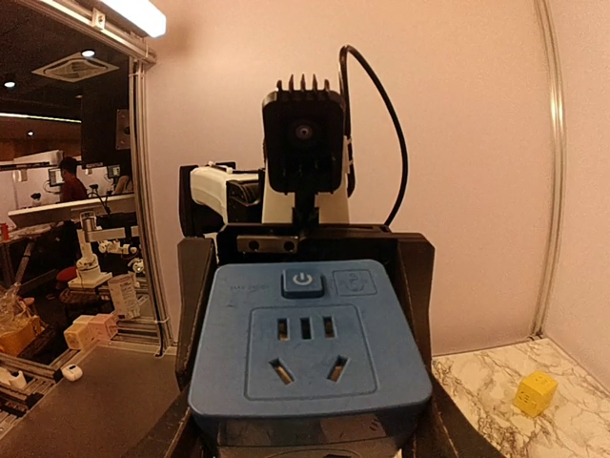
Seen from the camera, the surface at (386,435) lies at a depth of 7.2 cm.
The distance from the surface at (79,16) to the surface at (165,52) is 29.4 cm.
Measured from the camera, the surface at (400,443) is 7.6 cm away.
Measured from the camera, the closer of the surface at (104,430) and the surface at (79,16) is the surface at (79,16).
